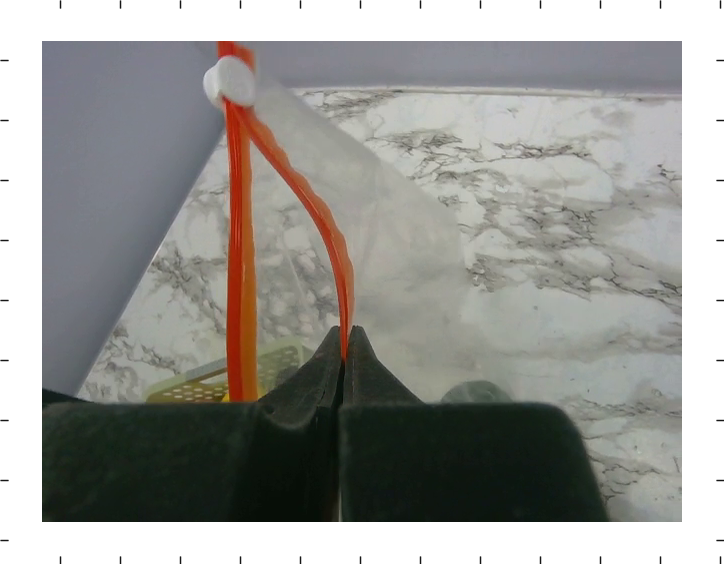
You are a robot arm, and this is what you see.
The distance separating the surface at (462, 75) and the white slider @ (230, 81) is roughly 46.3 cm.
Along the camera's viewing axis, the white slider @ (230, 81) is 12.1 cm out.
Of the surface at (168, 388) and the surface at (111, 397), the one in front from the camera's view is the surface at (168, 388).
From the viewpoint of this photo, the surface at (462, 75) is 50.1 cm away.
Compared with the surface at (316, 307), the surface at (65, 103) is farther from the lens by 8.8 cm.
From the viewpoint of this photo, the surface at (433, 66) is 50.8 cm away.
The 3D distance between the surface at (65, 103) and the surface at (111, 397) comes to 42.5 cm.
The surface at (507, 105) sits 47.1 cm from the camera.
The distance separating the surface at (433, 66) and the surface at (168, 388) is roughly 50.6 cm.
